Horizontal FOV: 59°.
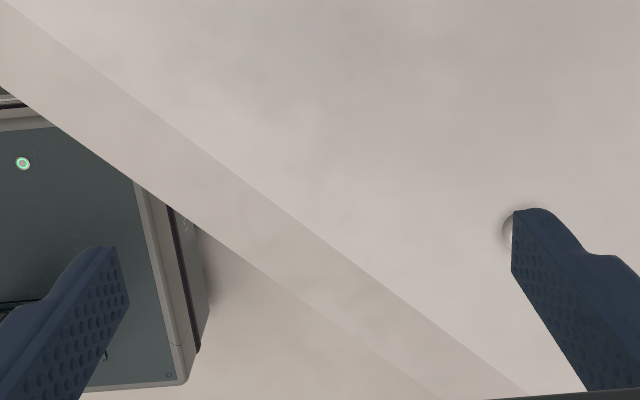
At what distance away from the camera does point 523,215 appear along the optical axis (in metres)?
0.154

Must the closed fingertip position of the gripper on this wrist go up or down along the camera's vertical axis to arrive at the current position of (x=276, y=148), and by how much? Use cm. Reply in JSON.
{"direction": "up", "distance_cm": 4.5}

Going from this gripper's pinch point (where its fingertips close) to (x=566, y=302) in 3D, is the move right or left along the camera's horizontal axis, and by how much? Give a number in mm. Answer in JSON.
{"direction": "right", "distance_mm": 55}

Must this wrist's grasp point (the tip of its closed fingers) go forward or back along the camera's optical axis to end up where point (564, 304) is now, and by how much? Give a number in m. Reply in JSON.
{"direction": "back", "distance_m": 0.036}

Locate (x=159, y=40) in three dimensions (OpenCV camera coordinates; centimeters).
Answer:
(-8.3, -8.2, 29.3)

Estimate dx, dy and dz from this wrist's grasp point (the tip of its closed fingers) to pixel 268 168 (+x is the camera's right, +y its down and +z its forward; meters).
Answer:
(-0.028, -0.034, 0.157)

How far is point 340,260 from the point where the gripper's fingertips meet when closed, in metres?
0.180

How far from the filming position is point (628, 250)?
0.340 metres

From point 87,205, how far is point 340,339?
0.657 meters

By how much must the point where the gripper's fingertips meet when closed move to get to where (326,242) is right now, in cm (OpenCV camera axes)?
(0.5, 0.8, 17.4)

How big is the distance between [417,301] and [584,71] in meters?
0.161

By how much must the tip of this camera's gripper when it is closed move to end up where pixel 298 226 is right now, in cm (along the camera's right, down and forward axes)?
(-1.1, -0.1, 17.0)

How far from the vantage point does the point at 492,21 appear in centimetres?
29.0

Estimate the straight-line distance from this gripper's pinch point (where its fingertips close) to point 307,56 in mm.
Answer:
162

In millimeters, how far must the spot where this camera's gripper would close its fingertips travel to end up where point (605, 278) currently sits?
75

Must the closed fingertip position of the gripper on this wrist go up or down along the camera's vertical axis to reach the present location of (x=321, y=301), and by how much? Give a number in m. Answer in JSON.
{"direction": "down", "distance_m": 0.046}

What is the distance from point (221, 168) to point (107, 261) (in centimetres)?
16.9

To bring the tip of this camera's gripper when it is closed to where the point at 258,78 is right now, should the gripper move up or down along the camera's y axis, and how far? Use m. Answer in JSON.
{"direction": "up", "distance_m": 0.081}

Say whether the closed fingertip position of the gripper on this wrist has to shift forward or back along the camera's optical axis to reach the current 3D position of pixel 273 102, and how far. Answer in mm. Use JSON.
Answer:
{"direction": "forward", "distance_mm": 143}

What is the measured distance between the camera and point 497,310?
356 mm
